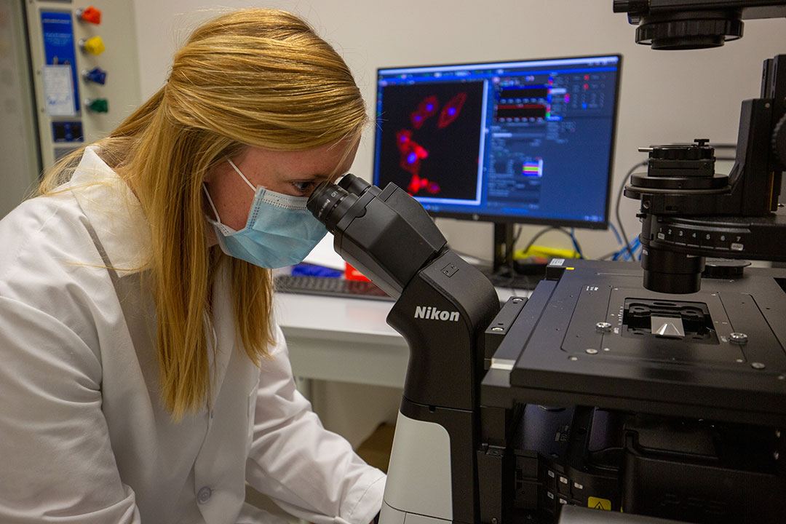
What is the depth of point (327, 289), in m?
1.56
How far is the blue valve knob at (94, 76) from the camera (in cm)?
219.1
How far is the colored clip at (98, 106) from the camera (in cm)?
222.7
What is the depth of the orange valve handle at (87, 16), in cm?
213.5
